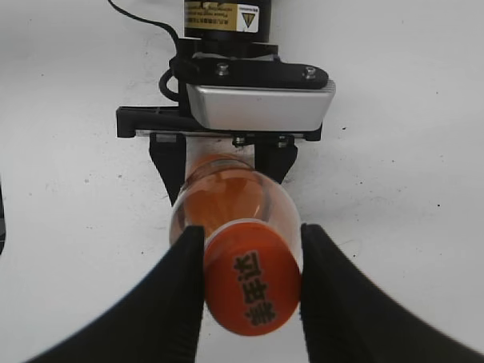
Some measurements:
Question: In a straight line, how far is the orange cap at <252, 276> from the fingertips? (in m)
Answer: 0.019 meters

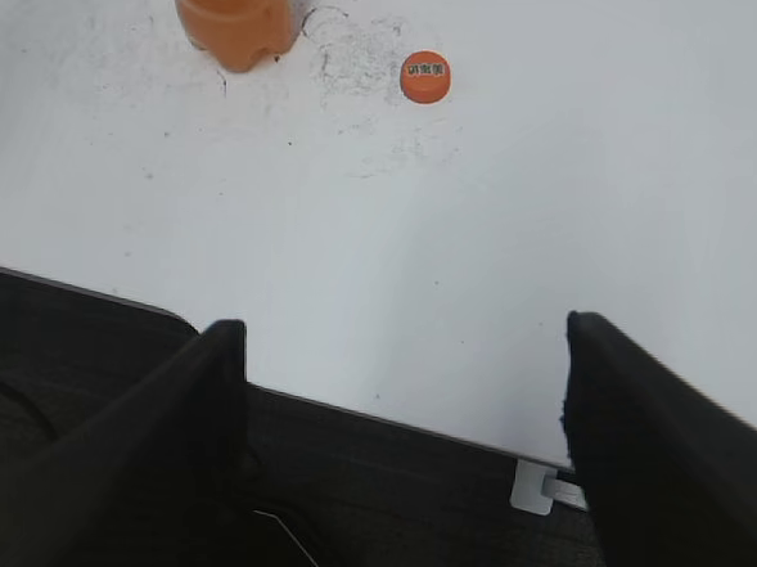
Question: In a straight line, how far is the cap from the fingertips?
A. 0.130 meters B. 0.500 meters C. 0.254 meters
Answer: C. 0.254 meters

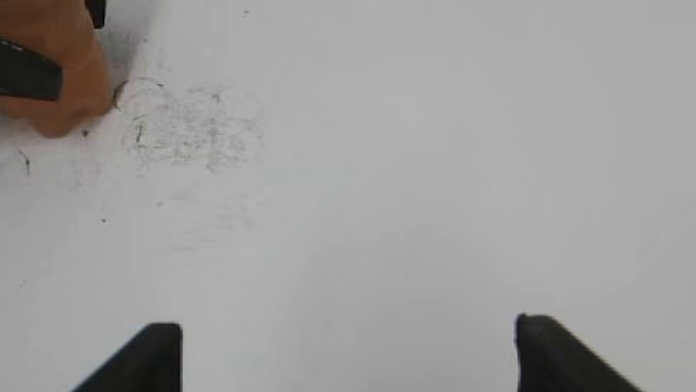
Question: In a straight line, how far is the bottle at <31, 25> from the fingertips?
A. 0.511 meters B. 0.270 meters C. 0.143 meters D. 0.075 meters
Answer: B. 0.270 meters

